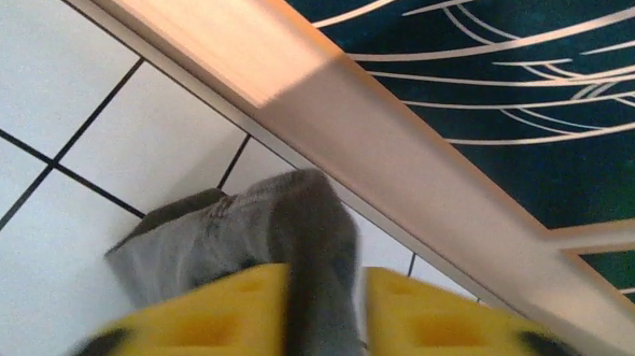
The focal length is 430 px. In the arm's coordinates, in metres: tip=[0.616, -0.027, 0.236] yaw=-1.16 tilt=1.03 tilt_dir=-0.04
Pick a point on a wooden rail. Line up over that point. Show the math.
Wooden rail: at (330, 98)
Spot straight below the gripper: (108, 307)
Error right in the image ≈ 0.109 m
Error up in the image ≈ 0.142 m
Image right, in the arm's axes = (cos(yaw), sin(yaw)) = (cos(-1.16), sin(-1.16)) = (0.399, -0.917)
Image up, in the arm's axes = (-sin(yaw), cos(yaw)) = (0.917, 0.399)
Move = error right × image right + error up × image up = 0.109 × (0.399, -0.917) + 0.142 × (0.917, 0.399) = (0.174, -0.043) m
New position = tip + move = (0.616, -0.027) + (0.174, -0.043) = (0.790, -0.070) m
Length of the move = √(0.174² + (-0.043)²) = 0.179 m
Lined up before the move (within 0.02 m)? 0.179 ≥ 0.02, so no
